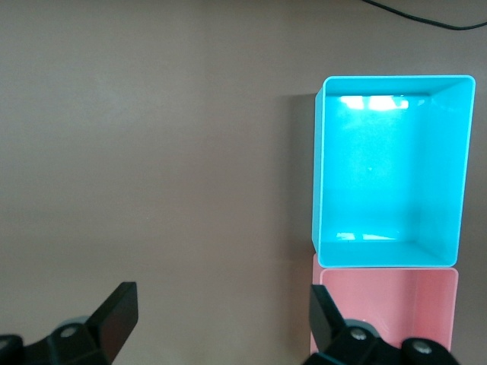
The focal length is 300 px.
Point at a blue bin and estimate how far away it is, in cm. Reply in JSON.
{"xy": [393, 133], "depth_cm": 57.5}
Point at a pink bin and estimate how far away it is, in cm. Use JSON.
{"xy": [406, 303], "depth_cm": 62.2}
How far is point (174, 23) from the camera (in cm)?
54.9
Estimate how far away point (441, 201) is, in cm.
53.5
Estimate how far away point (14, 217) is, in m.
0.61
